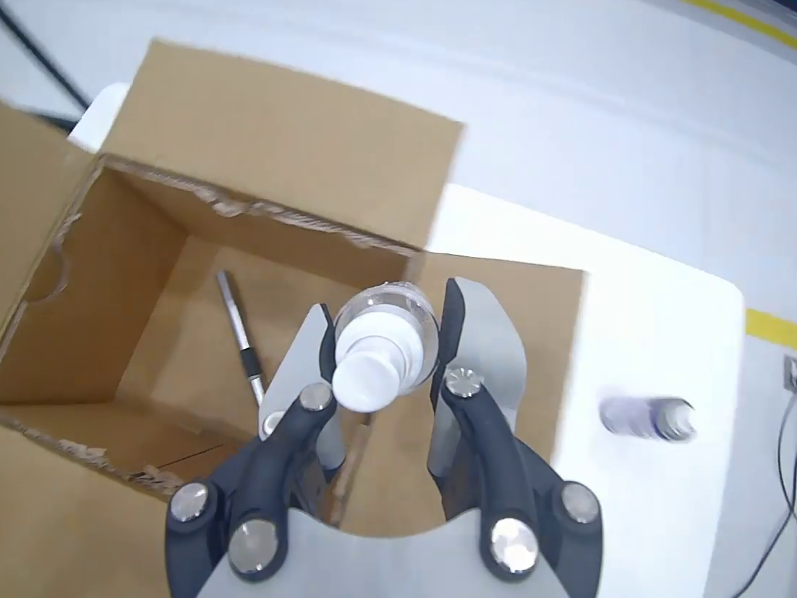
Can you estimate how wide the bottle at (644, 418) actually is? Close to 3.9 cm.
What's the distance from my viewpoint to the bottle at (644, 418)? I'd say 34.8 cm.
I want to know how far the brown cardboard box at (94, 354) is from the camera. About 36.3 cm.
